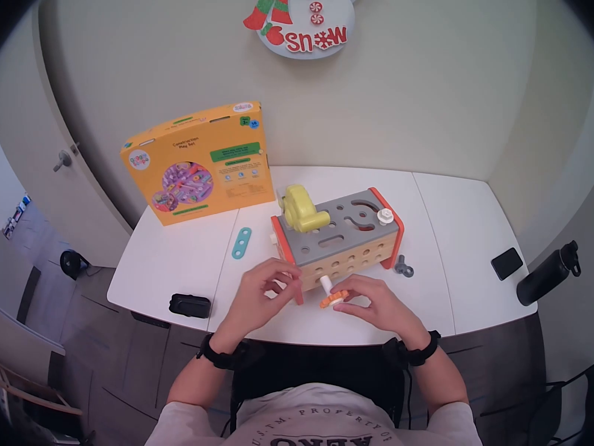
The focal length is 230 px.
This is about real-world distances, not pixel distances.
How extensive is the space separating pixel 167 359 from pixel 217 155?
3.859ft

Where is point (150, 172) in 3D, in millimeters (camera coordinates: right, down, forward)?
(-407, -142, 531)

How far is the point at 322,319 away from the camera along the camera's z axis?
48.9 cm

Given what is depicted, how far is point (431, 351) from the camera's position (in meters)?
0.296

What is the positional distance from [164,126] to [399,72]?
1.036m

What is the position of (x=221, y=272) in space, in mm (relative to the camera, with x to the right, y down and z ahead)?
(-201, 130, 577)

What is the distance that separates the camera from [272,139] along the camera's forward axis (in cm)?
69.0

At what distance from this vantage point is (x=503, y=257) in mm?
525

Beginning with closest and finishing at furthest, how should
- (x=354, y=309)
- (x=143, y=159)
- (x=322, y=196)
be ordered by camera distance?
(x=354, y=309)
(x=143, y=159)
(x=322, y=196)

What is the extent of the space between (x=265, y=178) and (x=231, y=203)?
0.457 ft

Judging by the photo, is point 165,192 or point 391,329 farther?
point 165,192

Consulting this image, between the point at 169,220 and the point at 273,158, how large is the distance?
407mm

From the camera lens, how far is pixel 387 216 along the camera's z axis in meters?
0.416

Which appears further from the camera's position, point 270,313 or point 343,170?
point 343,170

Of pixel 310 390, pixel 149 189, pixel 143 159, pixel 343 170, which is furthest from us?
pixel 343 170

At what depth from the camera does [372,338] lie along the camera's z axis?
472mm

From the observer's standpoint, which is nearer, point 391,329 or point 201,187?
point 391,329

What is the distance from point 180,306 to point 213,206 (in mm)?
326

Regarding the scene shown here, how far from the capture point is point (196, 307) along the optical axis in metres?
0.483

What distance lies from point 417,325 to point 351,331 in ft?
0.636

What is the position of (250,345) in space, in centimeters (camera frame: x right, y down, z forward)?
(-8.3, 21.6, 35.9)

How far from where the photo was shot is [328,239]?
429 millimetres

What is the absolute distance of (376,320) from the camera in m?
0.331
